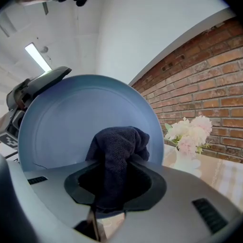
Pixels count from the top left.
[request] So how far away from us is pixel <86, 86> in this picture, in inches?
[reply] around 5.4 inches
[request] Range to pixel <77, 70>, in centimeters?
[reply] around 259.5 centimeters
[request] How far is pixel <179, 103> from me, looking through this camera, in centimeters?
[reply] around 55.6 centimeters
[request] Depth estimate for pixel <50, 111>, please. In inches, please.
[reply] around 4.4 inches
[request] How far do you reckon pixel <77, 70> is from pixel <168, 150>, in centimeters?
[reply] around 413.1 centimeters
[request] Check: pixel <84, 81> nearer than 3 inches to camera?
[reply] no
